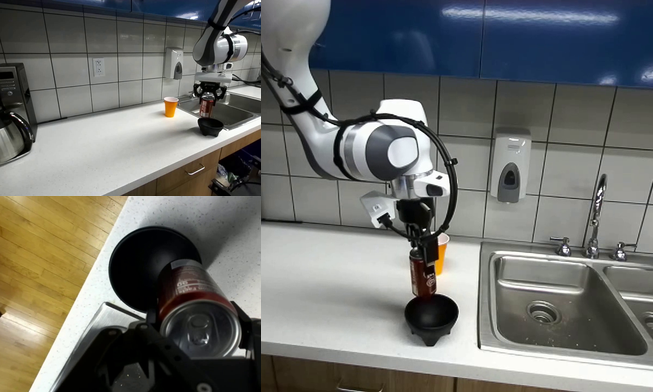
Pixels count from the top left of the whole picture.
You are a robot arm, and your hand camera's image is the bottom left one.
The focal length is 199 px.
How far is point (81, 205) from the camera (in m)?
1.045
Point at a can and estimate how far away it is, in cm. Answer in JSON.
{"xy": [192, 280], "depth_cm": 15.2}
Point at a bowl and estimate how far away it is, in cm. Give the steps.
Position in the image: (142, 261)
Opposite edges: (115, 292), (181, 233)
Size in the image = √((181 − 115)² + (292 − 233)²) = 89 px
Real size ≈ 11.4 cm
Depth = focal length × real size ÷ size in the image = 199 × 11.4 ÷ 89 = 25.5 cm
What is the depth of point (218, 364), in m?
0.094
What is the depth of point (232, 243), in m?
0.290
